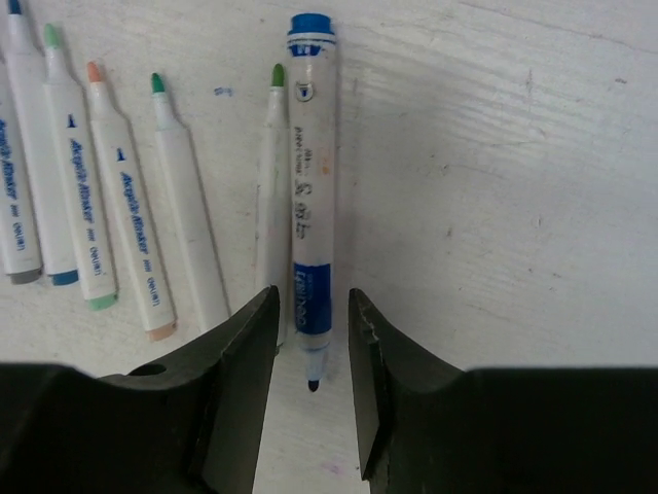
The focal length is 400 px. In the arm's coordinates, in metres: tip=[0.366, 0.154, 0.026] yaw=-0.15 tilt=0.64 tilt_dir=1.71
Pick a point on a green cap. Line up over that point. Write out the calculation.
Green cap: pixel (278, 74)
Spot straight below the gripper: (312, 297)
Offset right in the picture: about -0.013 m
Offset up in the picture: about 0.078 m
Picture right, in the arm's axes = (cos(yaw), sin(yaw)) = (cos(-0.15), sin(-0.15)) = (0.989, -0.149)
Picture up, in the arm's axes = (-sin(yaw), cos(yaw)) = (0.149, 0.989)
Move = offset right * picture right + offset up * picture up = -0.013 * (0.989, -0.149) + 0.078 * (0.149, 0.989) = (-0.001, 0.079) m
Target = tip + move = (0.366, 0.154) + (-0.001, 0.079) = (0.365, 0.233) m
Distance to move = sqrt((-0.001)^2 + 0.079^2) = 0.079 m
Lined up before moving (within 0.02 m)? 0.079 >= 0.02, so no
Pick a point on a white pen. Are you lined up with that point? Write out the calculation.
White pen: pixel (177, 162)
Spot straight below the gripper: (312, 297)
Offset right in the picture: about -0.052 m
Offset up in the picture: about 0.049 m
Picture right, in the arm's axes = (cos(yaw), sin(yaw)) = (cos(-0.15), sin(-0.15)) = (0.989, -0.149)
Picture up, in the arm's axes = (-sin(yaw), cos(yaw)) = (0.149, 0.989)
Move = offset right * picture right + offset up * picture up = -0.052 * (0.989, -0.149) + 0.049 * (0.149, 0.989) = (-0.044, 0.056) m
Target = tip + move = (0.366, 0.154) + (-0.044, 0.056) = (0.322, 0.210) m
Distance to move = sqrt((-0.044)^2 + 0.056^2) = 0.071 m
Lined up (within 0.02 m)? 0.071 >= 0.02, so no
